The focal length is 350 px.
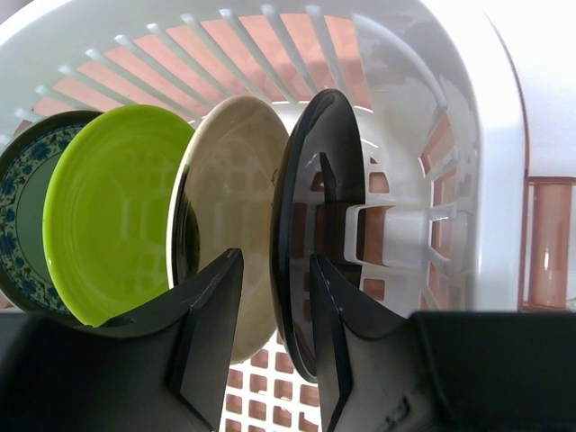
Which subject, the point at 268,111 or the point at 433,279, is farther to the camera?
the point at 268,111

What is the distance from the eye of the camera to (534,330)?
0.033m

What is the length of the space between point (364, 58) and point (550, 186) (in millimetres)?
103

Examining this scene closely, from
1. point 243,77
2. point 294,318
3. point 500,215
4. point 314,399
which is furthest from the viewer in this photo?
point 314,399

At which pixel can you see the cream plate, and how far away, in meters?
(229, 198), 0.193 meters

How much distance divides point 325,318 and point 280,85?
0.624 ft

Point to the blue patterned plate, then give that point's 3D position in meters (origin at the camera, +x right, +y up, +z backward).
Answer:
(22, 198), at (-0.164, 0.013, -0.215)

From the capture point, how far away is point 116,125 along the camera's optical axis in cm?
20.1

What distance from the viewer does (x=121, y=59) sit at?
0.209 metres

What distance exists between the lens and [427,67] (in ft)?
0.432

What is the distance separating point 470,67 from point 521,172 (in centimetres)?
3.4

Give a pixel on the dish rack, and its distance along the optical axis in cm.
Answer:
(468, 109), 10.8 cm

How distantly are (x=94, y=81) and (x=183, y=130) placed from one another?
0.201 feet

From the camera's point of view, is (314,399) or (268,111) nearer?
(268,111)

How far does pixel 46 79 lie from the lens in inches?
8.25

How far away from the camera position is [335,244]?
21.9 cm

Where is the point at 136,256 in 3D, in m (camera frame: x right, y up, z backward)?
(-0.096, -0.024, -0.223)

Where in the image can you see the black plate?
(301,207)

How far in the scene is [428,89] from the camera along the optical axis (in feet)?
0.471

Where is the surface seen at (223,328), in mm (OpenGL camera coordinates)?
(-21, -36, -115)

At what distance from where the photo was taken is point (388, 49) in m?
0.151

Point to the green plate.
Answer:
(118, 207)
